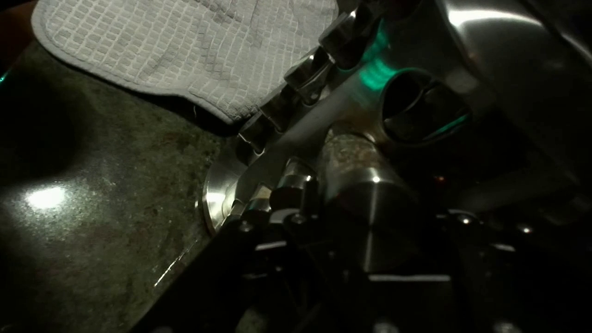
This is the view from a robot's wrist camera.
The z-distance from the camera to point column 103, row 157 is 369 mm.
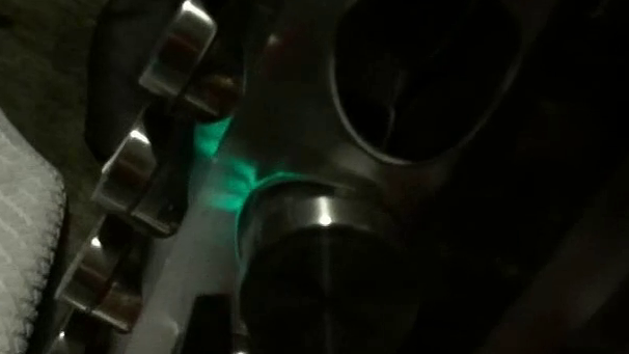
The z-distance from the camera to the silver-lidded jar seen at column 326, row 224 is 175 mm.
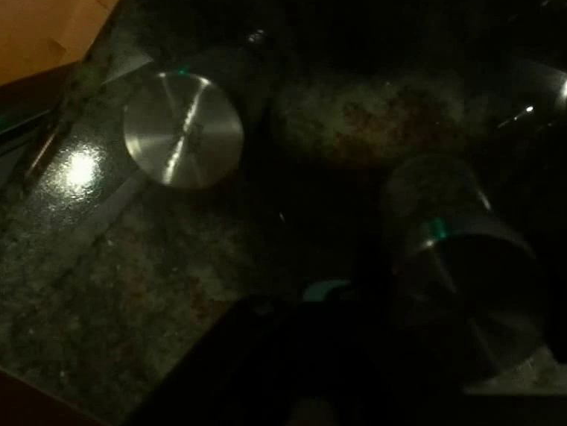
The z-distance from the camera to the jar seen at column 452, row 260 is 134 mm.
